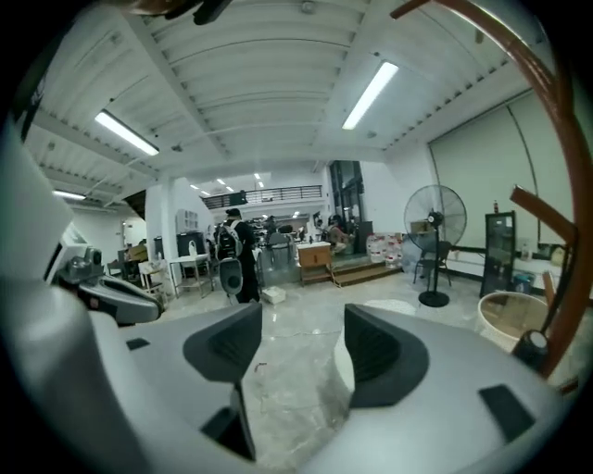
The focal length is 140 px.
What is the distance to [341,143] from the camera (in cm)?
270.1

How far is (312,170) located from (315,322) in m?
4.64

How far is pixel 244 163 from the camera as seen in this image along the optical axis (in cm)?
276.4

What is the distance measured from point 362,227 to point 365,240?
1.149ft

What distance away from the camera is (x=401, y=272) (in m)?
2.47

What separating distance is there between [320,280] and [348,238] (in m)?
1.66

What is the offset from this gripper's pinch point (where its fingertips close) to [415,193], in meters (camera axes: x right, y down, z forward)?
(1.354, -0.564, 1.250)

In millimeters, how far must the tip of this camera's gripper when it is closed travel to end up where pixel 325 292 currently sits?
2334

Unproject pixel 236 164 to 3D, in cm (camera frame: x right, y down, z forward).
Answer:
(-147.3, -162.7, 275.5)

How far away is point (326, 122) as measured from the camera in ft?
6.20

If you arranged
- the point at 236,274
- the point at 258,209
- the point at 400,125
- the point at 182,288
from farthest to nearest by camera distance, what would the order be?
the point at 258,209
the point at 182,288
the point at 400,125
the point at 236,274

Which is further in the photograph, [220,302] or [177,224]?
[177,224]

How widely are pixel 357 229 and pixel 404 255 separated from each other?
4.487 feet

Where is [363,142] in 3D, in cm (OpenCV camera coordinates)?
(137.1, -212.6, 262.9)

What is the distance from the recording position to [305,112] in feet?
5.71

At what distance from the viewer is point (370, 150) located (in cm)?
292.8

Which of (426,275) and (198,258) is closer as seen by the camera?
(426,275)

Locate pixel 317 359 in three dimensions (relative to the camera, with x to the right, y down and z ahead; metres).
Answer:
(0.122, 1.016, 0.927)

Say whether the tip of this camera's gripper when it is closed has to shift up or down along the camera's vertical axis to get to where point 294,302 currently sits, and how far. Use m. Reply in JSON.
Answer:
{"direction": "down", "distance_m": 0.934}

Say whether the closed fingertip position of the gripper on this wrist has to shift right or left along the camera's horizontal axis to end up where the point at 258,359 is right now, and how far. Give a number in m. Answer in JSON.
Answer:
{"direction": "left", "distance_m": 0.377}

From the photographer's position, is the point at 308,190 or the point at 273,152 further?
the point at 308,190

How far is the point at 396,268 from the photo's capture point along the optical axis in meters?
2.53

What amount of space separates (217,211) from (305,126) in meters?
3.86

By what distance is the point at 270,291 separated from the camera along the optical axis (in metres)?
2.10

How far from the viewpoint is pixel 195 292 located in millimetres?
2416

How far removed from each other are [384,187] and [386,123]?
181.0cm

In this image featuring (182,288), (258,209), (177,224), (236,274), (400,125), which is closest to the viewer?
(236,274)
